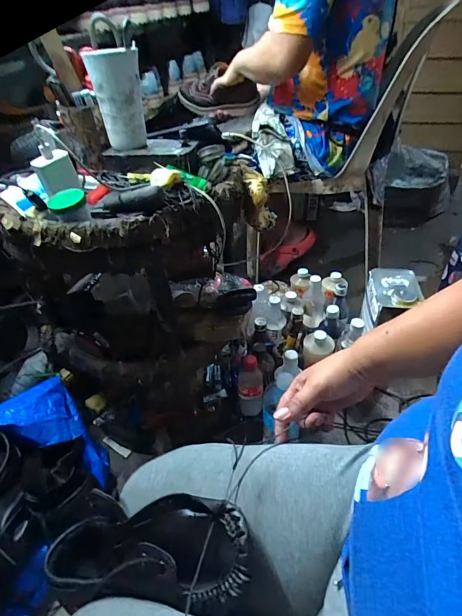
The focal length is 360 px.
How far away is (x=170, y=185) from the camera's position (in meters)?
0.52

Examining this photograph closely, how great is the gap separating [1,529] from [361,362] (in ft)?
1.97

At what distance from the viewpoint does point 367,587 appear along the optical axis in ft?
0.64

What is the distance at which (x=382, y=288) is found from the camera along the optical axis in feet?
2.86

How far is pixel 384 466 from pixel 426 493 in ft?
0.17

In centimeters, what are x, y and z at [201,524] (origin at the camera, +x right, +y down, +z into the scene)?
(-2.6, 18.5, 30.9)

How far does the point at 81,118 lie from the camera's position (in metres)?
0.60

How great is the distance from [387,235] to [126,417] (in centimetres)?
122.9

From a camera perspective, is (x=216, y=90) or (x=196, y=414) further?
(x=216, y=90)

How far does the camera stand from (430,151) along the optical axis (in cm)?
146.4

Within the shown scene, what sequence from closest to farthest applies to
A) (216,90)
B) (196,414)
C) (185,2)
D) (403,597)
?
(403,597) < (196,414) < (216,90) < (185,2)

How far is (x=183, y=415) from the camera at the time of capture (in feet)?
2.73

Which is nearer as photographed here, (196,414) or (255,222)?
(255,222)

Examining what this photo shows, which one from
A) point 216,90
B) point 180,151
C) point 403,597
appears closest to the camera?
point 403,597

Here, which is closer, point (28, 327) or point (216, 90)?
point (28, 327)

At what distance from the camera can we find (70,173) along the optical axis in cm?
51.4

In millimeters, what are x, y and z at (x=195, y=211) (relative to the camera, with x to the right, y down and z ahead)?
(-50, -138, 514)

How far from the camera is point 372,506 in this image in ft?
0.72

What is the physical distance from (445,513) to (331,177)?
37.31 inches

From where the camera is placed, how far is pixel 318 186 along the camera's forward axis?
1002 millimetres

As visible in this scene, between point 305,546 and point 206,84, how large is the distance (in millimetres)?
1176

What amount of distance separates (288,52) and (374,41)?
23.1cm

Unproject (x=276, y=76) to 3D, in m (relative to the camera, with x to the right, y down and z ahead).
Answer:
(0.112, -0.572, 0.895)
